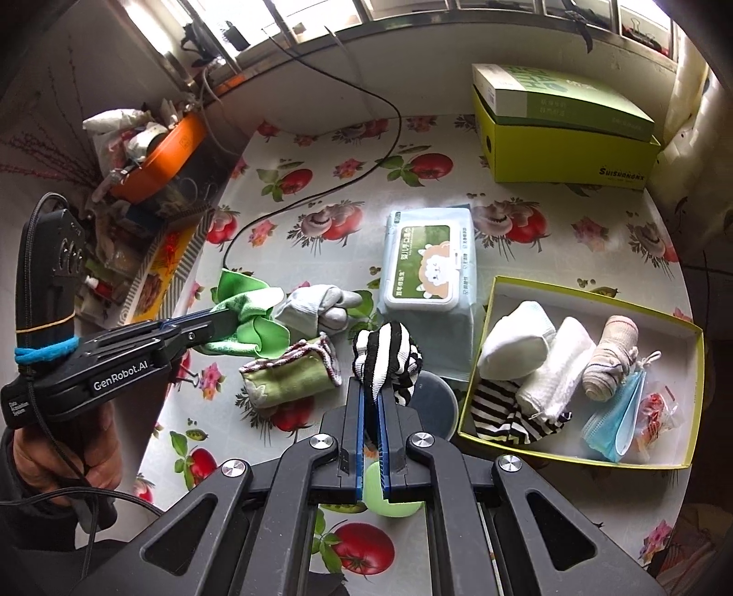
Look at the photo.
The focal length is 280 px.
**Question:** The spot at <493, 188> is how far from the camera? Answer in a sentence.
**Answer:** The spot at <493, 188> has a depth from the camera of 0.333 m.

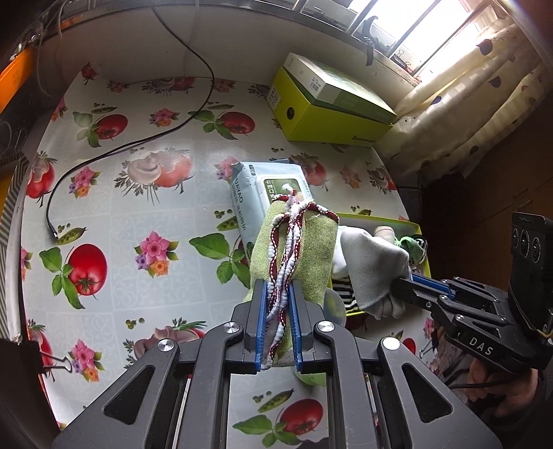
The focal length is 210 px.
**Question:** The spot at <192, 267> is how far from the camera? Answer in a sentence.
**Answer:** The spot at <192, 267> has a depth from the camera of 0.247 m.

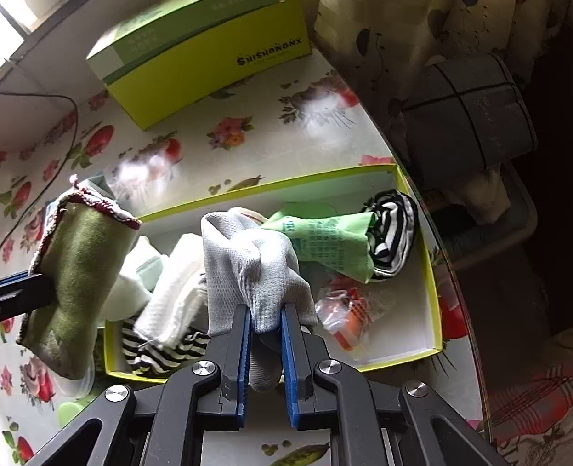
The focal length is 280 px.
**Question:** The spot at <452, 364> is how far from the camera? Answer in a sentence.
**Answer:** The spot at <452, 364> has a depth from the camera of 0.184 m.

